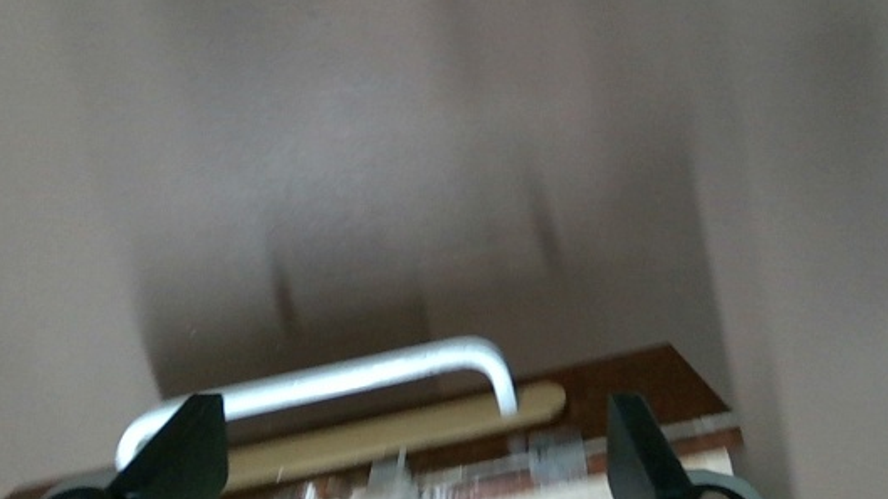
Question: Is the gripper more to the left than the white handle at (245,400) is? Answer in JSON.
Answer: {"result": false}

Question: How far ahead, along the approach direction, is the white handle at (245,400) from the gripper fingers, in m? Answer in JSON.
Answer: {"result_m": 0.126}

